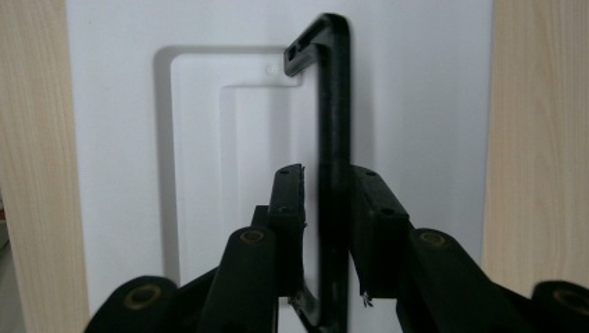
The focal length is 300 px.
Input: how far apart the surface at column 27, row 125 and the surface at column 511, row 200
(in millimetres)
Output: 442 millimetres
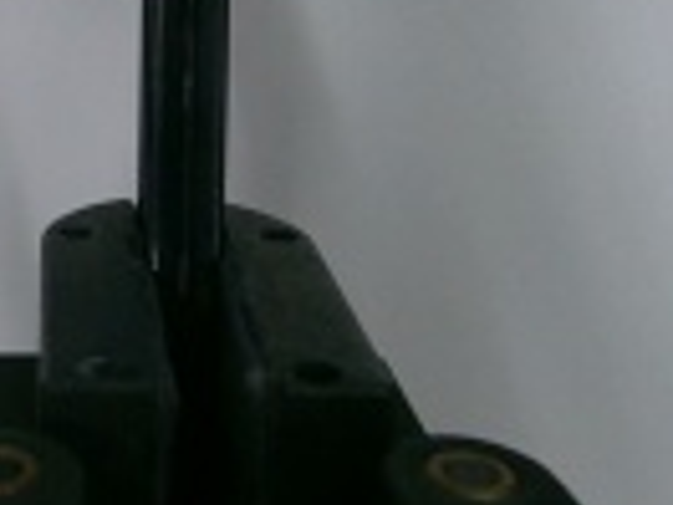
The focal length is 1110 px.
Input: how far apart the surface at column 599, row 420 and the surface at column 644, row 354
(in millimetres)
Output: 13 millimetres
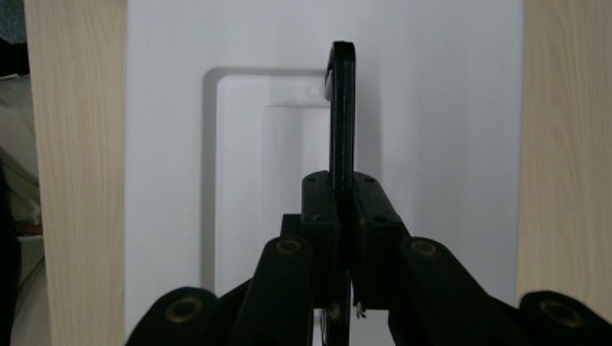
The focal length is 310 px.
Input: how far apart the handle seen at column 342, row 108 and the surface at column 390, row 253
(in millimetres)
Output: 41 millimetres
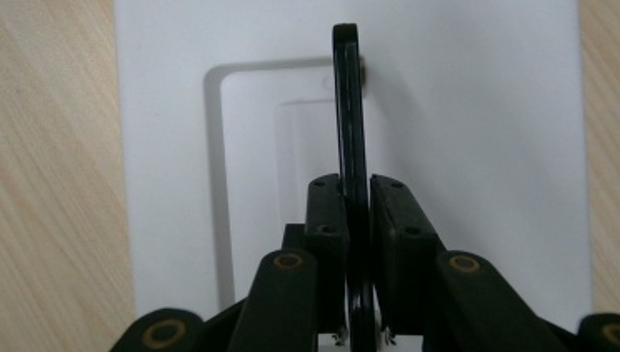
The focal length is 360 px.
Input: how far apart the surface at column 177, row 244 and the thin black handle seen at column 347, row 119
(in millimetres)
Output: 101 millimetres
